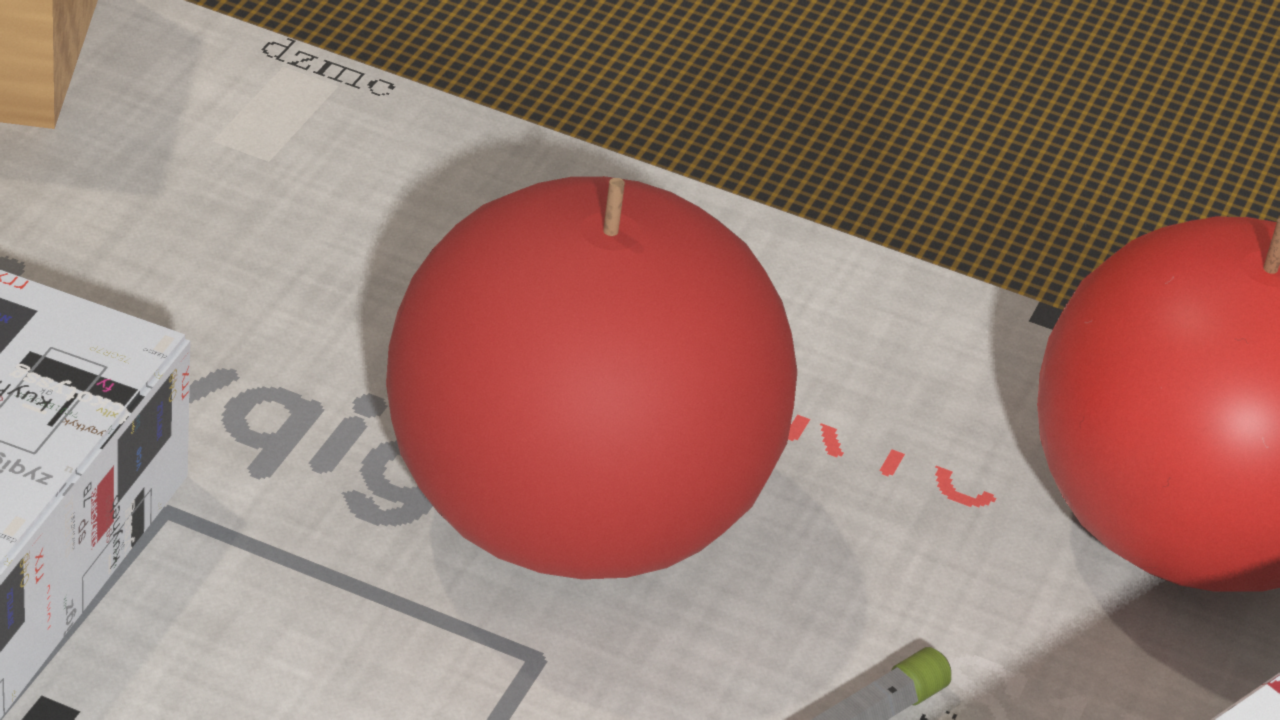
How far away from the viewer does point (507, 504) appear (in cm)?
52.7

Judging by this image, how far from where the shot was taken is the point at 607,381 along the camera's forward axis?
20.35 inches

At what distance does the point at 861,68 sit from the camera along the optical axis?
186.3cm

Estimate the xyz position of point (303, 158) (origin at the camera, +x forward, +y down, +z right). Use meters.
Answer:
(0.642, -0.040, -0.067)

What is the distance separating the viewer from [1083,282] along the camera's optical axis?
0.567 metres

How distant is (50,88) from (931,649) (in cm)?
21.4

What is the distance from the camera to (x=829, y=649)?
0.554m

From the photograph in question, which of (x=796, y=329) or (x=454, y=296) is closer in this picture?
(x=454, y=296)

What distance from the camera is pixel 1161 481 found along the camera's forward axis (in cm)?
54.0

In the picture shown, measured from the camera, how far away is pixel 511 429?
52.0 cm

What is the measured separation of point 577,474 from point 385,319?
0.322 ft

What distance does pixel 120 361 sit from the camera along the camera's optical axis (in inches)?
21.31

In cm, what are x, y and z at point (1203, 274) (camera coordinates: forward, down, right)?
(54.5, -1.5, 9.6)

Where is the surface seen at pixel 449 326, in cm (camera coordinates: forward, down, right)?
(52.7, -0.5, -3.1)

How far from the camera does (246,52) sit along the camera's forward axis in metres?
0.666

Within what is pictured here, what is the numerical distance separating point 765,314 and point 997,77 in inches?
53.43

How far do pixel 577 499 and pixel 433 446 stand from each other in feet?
0.088

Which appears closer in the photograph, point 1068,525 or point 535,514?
point 535,514

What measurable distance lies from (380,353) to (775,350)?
0.095 metres

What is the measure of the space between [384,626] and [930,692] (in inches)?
3.67

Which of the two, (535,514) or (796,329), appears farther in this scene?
(796,329)
